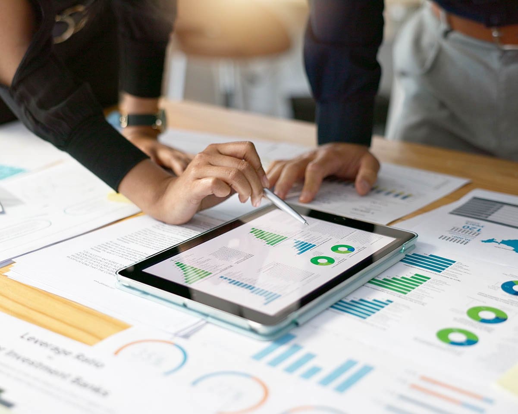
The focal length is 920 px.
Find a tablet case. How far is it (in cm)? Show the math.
Location: (299, 313)
Edges: (120, 288), (412, 249)
Span in the image = √((412 - 120)² + (288 - 249)²) = 295 px
Physical span ≈ 24.4 cm
Depth = focal length · physical span / span in the image = 920 · 24.4 / 295 = 76.1 cm
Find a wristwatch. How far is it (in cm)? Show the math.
Location: (145, 120)
Edges: (120, 119), (165, 120)
Span in the image = √((165 - 120)² + (120 - 119)²) = 45 px
Physical span ≈ 6.0 cm
Depth = focal length · physical span / span in the image = 920 · 6.0 / 45 = 122.7 cm
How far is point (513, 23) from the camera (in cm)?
116.3
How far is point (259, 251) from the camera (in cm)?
83.6
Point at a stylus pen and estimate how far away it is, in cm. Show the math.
Location: (283, 205)
Edges: (262, 189), (307, 224)
Span in the image = √((307 - 262)² + (224 - 189)²) = 57 px
Physical span ≈ 5.7 cm
Depth = focal length · physical span / span in the image = 920 · 5.7 / 57 = 92.0 cm
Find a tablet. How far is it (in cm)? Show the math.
Location: (268, 267)
Edges: (124, 287), (412, 244)
Span in the image = √((412 - 124)² + (287 - 244)²) = 291 px
Physical span ≈ 25.4 cm
Depth = focal length · physical span / span in the image = 920 · 25.4 / 291 = 80.3 cm
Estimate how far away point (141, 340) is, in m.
0.723
